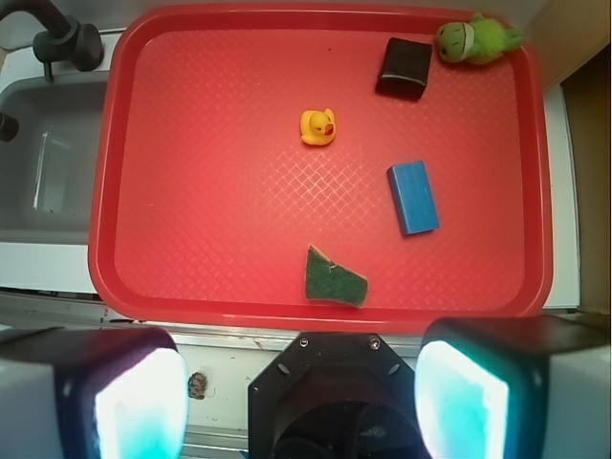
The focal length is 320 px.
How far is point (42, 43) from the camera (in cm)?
27.6
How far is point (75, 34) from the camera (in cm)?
27.7
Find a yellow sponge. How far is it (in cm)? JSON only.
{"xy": [335, 278], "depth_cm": 24.6}
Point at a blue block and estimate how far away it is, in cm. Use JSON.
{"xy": [413, 198], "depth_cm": 26.5}
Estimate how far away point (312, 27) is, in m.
0.297
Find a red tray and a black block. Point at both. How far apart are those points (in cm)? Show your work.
Red tray: pixel (100, 239), depth ≈ 27.5 cm
Black block: pixel (404, 67), depth ≈ 26.7 cm
Difference in the image plane ≈ 30.7 cm
Depth difference = 27.5 - 26.7 = 0.8 cm
Straight-line distance = √(difference in the image plane² + depth difference²) = √(30.7² + 0.8²) = 30.7 cm
